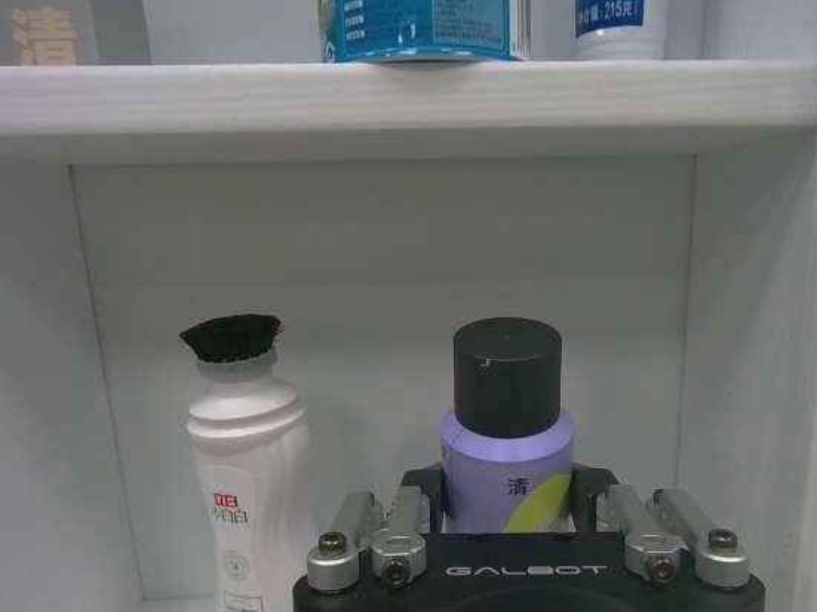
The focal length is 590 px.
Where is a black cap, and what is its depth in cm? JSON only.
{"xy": [229, 340], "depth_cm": 19.7}
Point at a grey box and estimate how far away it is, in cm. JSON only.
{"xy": [54, 25], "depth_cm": 17.6}
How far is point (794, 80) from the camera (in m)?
0.165
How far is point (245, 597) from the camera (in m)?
0.213
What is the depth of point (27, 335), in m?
0.205
